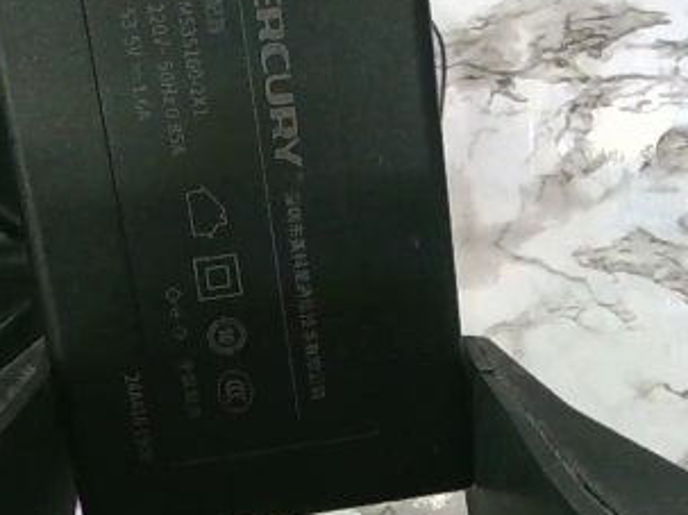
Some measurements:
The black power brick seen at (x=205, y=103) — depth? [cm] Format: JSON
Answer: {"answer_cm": 11.4}
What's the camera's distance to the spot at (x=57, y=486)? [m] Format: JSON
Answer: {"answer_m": 0.123}
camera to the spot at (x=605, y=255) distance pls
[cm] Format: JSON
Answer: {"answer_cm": 35.7}
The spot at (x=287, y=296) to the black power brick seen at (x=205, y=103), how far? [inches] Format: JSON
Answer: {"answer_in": 1.1}
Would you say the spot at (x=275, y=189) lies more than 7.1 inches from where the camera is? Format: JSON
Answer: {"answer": false}
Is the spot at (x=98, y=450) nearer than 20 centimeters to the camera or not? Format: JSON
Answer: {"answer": true}
